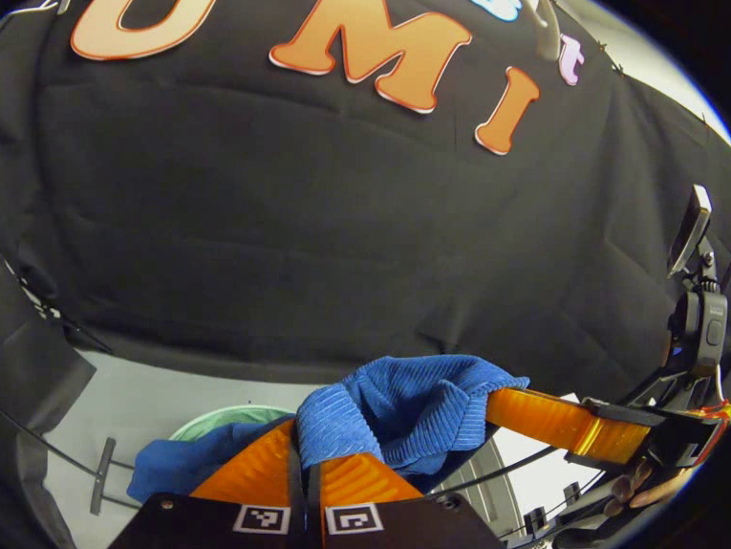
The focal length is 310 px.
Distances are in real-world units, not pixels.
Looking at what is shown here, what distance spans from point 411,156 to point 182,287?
0.610 m

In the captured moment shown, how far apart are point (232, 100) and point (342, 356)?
86.3cm

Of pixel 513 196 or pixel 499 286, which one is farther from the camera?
pixel 499 286

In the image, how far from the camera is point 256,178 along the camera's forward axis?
53.3 cm

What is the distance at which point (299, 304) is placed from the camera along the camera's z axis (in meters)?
0.769

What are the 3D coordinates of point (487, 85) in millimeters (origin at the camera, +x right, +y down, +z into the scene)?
(291, -460, 504)

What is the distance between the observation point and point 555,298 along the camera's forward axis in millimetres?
847

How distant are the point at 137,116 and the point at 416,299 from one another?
0.822 meters

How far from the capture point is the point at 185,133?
421 mm

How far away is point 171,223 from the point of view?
51.5 centimetres

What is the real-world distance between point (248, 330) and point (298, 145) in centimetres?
54.7

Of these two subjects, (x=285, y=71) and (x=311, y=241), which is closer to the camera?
(x=285, y=71)

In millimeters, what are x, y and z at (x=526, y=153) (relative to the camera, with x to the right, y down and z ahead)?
(421, -343, 642)

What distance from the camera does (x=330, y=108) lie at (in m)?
0.504

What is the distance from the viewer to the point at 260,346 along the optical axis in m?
0.819

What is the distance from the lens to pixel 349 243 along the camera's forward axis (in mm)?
696

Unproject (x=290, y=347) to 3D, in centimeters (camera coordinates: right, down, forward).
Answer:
(-21.7, 24.7, 86.2)

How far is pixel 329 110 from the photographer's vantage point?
1.657 ft

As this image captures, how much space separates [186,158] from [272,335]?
1.868 feet

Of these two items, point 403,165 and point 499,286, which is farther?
point 499,286

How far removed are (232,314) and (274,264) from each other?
0.197m
